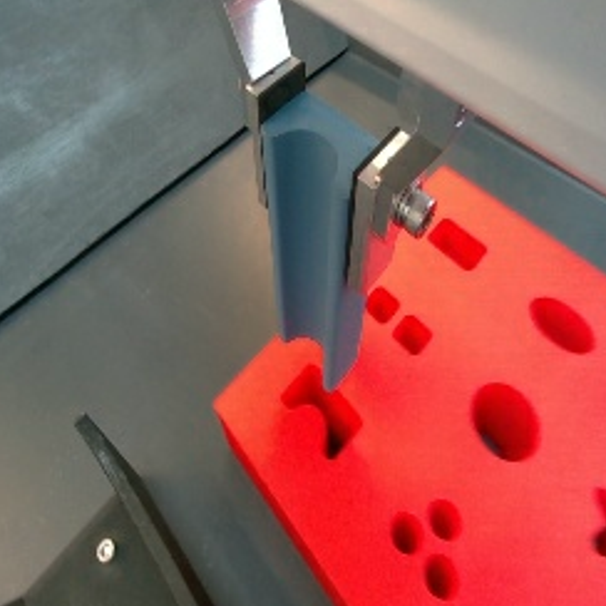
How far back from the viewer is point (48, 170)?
0.339 meters

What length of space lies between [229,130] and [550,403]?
1.137 ft

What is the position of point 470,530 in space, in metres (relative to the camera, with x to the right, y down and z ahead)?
(0.082, 0.083, 0.188)

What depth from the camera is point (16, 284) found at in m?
0.326

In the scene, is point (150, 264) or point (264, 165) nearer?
point (264, 165)

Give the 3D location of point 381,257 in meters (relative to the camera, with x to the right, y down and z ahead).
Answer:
(0.027, -0.012, 0.134)

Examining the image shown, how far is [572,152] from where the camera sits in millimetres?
64

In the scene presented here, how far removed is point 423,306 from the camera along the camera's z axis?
25.0 cm

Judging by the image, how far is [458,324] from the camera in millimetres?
242

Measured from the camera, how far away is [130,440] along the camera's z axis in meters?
0.269

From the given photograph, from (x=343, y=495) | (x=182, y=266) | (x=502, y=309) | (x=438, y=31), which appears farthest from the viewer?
(x=182, y=266)

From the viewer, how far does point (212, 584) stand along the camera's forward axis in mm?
226

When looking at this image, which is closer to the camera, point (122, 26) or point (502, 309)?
point (502, 309)

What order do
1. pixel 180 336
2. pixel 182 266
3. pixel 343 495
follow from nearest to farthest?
pixel 343 495
pixel 180 336
pixel 182 266

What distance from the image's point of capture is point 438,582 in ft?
0.632

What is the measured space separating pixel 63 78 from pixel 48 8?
46 millimetres

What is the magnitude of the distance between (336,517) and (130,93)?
0.345m

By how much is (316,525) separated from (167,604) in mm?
97

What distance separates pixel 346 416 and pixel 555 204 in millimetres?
270

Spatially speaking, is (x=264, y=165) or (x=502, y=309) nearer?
(x=264, y=165)

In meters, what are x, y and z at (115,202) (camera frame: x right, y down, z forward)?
(-0.177, -0.071, 0.363)

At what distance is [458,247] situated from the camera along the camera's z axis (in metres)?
0.288

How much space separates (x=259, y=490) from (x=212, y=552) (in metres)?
0.039
